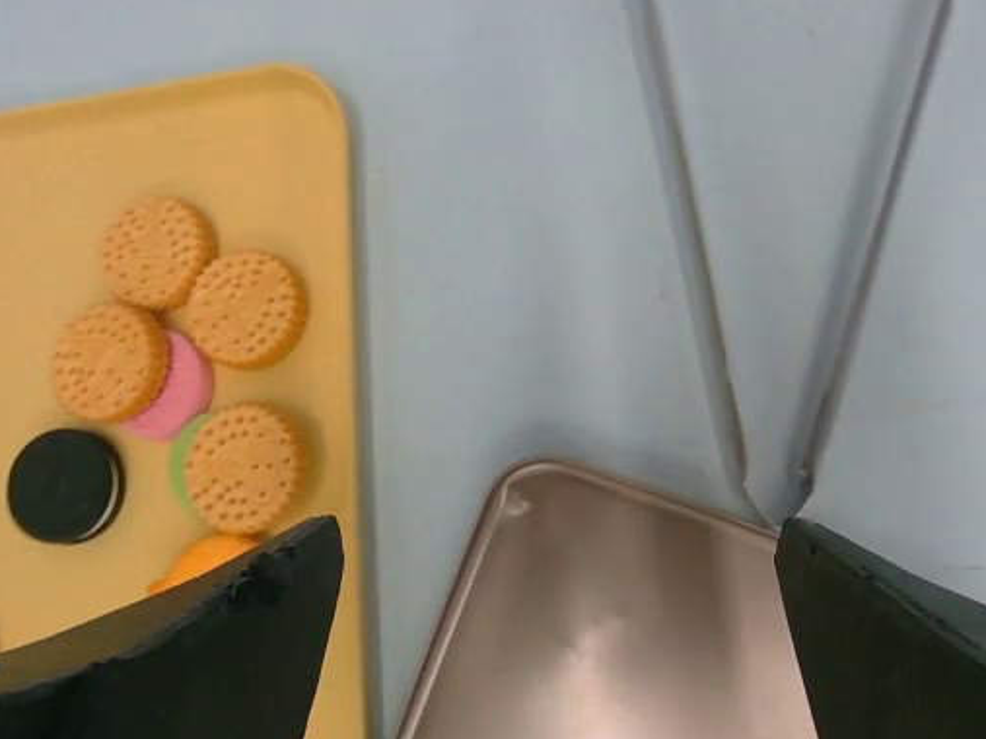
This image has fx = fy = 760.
Tallying items from right to left across the image, does the tan cookie at pixel (249,300) get tallied before the black disc at pixel (63,492)?
Yes
Suppose the picture is reflected across a vertical line. Would the tan cookie at pixel (249,300) then sit to the left or right of the black disc at pixel (63,492)?
Left
